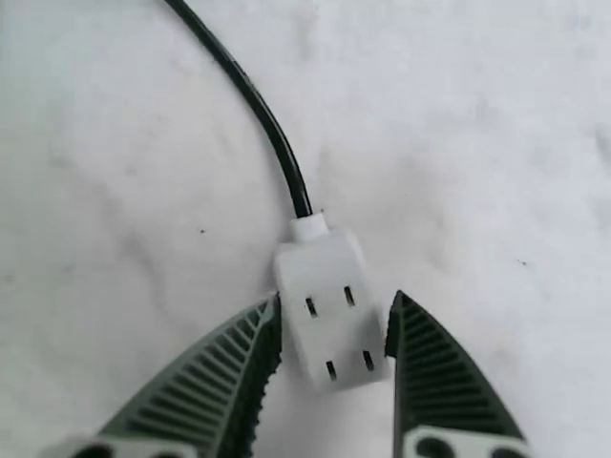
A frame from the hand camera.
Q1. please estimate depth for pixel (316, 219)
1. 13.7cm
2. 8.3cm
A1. 1.

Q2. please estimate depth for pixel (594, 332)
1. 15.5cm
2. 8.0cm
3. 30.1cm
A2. 1.

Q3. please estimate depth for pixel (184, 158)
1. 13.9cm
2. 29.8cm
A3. 1.

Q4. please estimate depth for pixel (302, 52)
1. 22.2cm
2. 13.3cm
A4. 2.

